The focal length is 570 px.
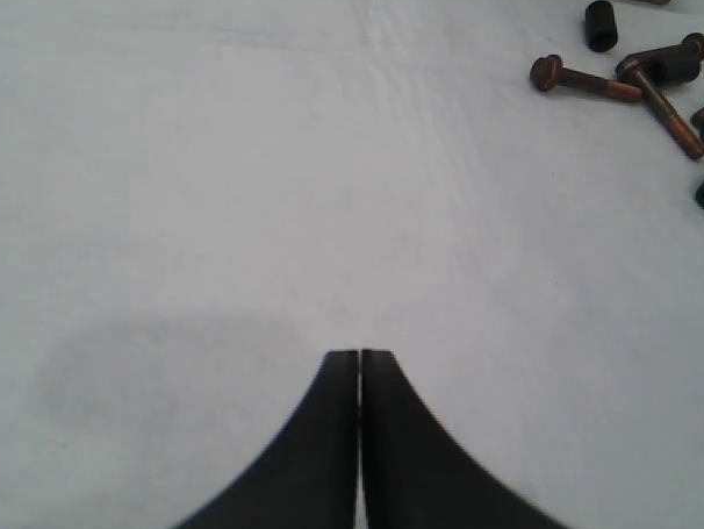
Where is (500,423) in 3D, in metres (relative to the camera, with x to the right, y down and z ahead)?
(0.054, 0.058, 0.211)

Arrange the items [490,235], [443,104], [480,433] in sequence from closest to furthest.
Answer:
1. [480,433]
2. [490,235]
3. [443,104]

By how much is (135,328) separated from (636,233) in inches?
9.22

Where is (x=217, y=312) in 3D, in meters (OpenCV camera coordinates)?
(-0.047, 0.017, 0.203)

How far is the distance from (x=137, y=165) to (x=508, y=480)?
179 mm

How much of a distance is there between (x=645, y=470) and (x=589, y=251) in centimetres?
9.7

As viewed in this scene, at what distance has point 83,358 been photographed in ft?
0.600

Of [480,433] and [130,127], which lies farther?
[130,127]

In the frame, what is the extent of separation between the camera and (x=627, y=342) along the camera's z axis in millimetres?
248

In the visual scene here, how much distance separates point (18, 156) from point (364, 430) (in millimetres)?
179

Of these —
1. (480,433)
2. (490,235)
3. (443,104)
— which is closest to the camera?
(480,433)

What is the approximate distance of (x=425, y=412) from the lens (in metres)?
0.091

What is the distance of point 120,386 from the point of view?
0.182 m

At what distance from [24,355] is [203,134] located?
110 millimetres

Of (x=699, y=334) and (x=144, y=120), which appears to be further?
(x=699, y=334)

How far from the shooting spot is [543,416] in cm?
21.8

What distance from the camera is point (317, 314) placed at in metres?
0.213

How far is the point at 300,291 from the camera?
0.709 feet

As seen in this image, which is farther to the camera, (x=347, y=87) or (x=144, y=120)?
(x=347, y=87)

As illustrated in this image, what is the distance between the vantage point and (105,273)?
0.652 feet

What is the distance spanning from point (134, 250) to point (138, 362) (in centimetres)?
4.2

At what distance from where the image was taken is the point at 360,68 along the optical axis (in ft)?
0.956

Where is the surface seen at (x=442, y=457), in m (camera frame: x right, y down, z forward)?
(0.012, 0.026, 0.078)
